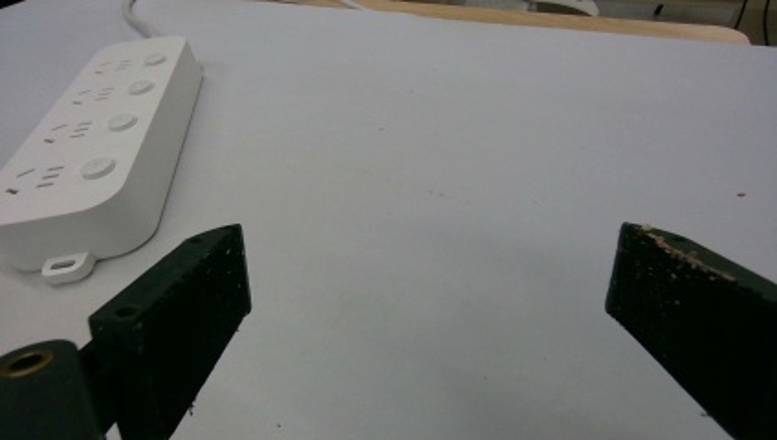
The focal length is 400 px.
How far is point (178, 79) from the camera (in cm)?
27.5
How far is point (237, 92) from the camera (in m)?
0.306
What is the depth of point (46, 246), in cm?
17.7
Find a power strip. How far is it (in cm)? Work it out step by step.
Position in the image: (98, 149)
Edges: (34, 132), (172, 176)
Apparent size = √((172 - 34)² + (176 - 132)²) = 145 px
Actual size ≈ 7.7 cm
Depth = focal length · actual size / apparent size = 400 · 7.7 / 145 = 21.2 cm
